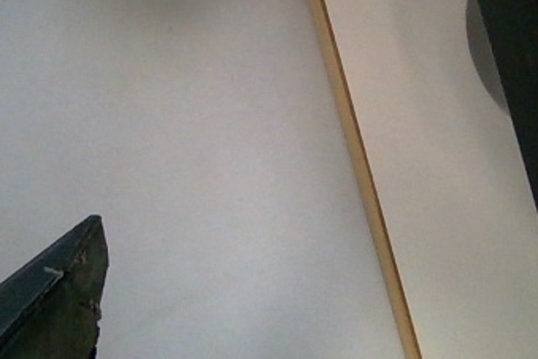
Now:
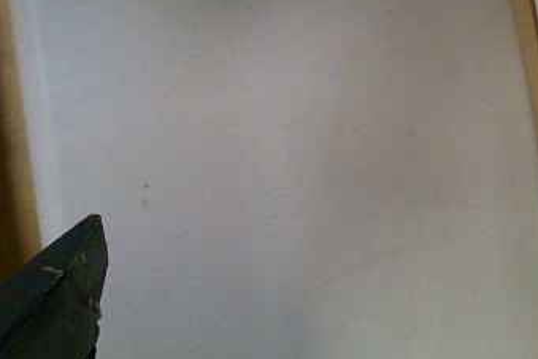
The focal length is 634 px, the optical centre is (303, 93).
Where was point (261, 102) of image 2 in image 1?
[20, 146]
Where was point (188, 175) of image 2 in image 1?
out of view
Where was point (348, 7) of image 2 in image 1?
[119, 25]
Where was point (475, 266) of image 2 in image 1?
[290, 293]
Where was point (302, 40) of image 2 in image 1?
[66, 69]
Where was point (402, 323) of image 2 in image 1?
out of view
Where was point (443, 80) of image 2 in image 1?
[238, 95]
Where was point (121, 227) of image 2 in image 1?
out of view
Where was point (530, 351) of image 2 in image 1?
out of view
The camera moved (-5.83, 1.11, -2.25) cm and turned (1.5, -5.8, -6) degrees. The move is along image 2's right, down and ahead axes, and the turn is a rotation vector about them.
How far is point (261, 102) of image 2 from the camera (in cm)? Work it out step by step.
Match in image 1: (20, 146)
Lens distortion: small
Corrected for the turn = (20, 146) rotated by (-1.5, 5.8, 6) degrees = (89, 135)
Shift in x = 89 - 261 = -172 px
Pixels from centre = 89 - 303 = -214 px
Depth = (focal length * move right - pixels from centre * move ahead) / shift = (634 * (-5.83) - (-214) * (-2.25)) / (-172) = (-3696.22 - 481.5) / (-172) = -4177.72 / (-172) = 24.3 cm
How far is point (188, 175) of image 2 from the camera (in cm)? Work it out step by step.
Match in image 1: out of view, so can't triangulate
Estimated depth ~ 23.1 cm
